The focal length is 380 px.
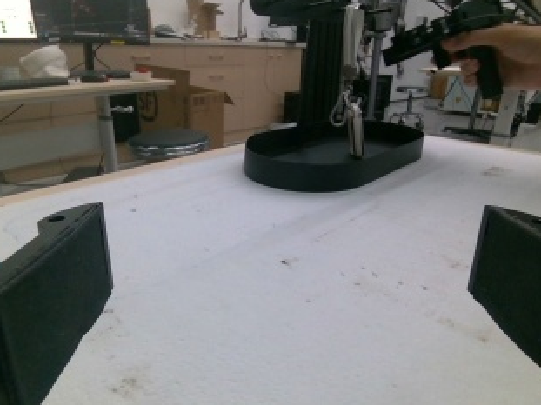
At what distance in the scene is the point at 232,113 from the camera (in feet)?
10.45

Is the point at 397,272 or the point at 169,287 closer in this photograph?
the point at 169,287

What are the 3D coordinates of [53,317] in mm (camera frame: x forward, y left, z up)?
(66, 40, -21)

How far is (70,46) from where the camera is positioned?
1872 millimetres

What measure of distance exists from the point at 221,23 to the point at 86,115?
1610mm

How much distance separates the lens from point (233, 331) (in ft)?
0.64

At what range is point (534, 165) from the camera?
19.90 inches

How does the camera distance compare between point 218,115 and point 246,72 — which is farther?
point 246,72

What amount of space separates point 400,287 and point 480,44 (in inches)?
13.71

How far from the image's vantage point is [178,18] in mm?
2927

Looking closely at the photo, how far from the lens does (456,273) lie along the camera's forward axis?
0.26 meters

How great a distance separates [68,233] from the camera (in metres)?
0.07

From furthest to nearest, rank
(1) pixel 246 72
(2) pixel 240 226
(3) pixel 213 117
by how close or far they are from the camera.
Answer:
(1) pixel 246 72
(3) pixel 213 117
(2) pixel 240 226

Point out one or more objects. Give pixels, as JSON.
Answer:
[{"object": "tray", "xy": [336, 164]}]

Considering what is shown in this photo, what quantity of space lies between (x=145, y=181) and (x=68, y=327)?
0.35 m

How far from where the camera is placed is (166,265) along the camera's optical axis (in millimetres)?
253

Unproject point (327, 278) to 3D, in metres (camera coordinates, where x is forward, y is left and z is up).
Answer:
(0.245, -0.037, -0.049)

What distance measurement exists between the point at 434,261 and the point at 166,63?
8.912 ft
